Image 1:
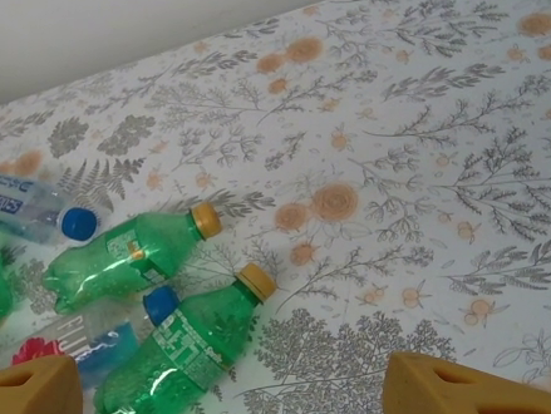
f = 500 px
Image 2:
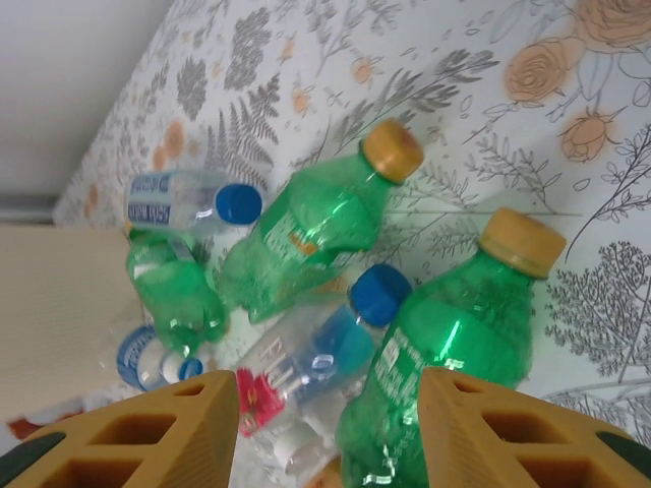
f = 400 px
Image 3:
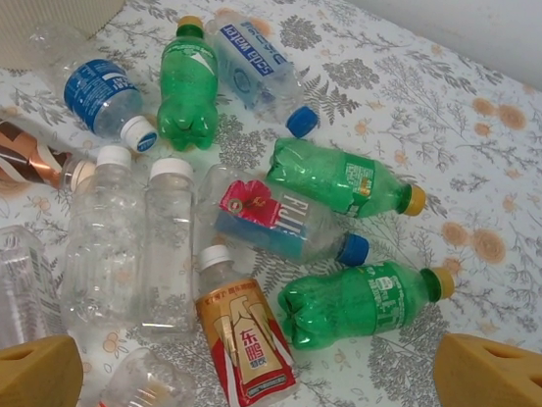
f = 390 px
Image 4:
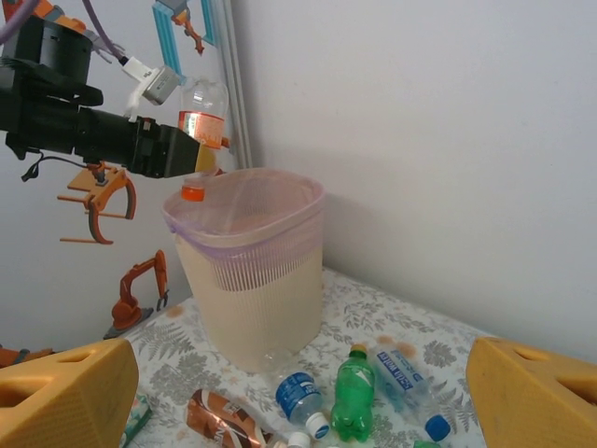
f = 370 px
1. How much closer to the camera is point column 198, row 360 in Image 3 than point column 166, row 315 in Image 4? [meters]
0.497m.
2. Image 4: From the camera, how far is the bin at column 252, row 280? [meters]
0.559m.
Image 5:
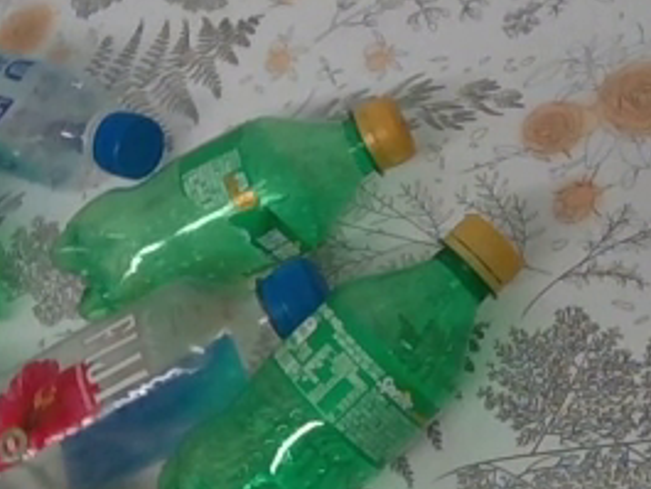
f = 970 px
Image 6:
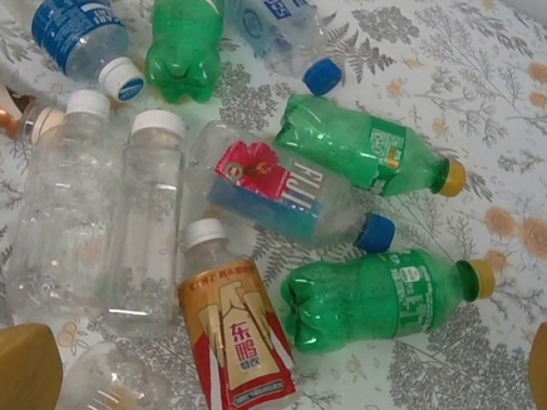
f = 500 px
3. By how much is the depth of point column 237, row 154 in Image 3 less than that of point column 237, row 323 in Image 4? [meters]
0.180m.
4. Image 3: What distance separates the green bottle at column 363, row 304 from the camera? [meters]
0.318m.
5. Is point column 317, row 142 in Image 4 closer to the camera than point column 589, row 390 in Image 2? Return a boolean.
False
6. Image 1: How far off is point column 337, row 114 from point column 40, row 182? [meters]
0.306m.
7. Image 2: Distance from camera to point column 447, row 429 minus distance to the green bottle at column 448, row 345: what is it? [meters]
-0.086m.
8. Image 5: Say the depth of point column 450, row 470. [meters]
0.374m.
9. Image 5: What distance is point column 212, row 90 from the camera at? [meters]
0.522m.
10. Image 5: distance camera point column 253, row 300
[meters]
0.415m.
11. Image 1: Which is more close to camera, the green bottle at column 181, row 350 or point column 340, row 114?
The green bottle at column 181, row 350.
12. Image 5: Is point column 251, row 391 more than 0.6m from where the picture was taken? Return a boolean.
False
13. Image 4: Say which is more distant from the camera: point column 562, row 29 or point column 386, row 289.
Point column 386, row 289.
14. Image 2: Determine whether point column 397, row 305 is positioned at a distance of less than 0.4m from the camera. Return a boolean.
True
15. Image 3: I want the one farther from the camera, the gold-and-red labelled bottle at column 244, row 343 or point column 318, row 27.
Point column 318, row 27.
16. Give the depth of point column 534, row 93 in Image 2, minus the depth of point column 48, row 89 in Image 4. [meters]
-0.170m.
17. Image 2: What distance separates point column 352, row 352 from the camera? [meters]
0.224m.
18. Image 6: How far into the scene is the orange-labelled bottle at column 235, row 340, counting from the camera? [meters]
0.309m.
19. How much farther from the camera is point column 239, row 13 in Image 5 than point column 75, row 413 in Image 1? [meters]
0.448m.
